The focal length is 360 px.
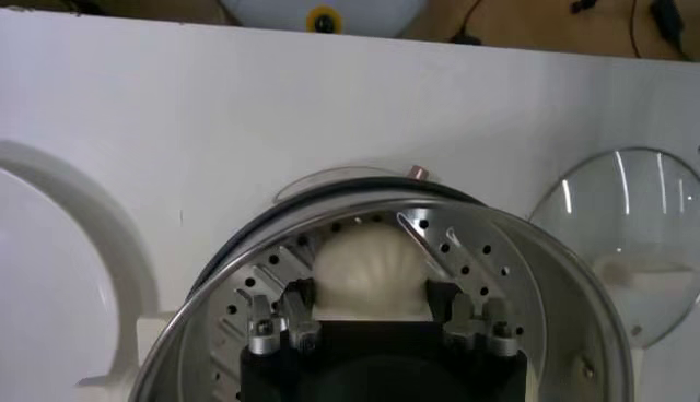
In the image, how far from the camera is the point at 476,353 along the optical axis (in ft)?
0.481

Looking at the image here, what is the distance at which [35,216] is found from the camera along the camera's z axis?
0.334 meters

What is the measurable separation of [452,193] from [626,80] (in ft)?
1.252

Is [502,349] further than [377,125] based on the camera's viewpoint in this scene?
No

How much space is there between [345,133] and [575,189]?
29.0 cm

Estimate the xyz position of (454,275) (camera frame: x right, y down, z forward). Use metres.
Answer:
(0.074, 0.054, 0.265)

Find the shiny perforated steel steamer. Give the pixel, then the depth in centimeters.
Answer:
[547, 284], 26.5 centimeters

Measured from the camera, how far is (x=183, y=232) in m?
0.370

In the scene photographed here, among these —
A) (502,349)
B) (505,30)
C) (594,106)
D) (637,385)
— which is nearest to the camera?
(502,349)

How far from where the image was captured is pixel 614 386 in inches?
8.96

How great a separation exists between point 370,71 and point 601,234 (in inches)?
13.83

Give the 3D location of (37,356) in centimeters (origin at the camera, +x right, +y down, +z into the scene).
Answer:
(-32.7, 15.9, 36.8)

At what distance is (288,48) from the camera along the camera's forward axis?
1.165 ft

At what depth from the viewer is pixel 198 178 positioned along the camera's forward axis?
36.3cm

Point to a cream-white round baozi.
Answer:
(369, 273)

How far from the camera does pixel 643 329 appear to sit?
48.0 centimetres

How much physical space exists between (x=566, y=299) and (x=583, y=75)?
291 mm

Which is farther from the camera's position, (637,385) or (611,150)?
(637,385)

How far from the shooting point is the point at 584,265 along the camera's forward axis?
0.197 meters
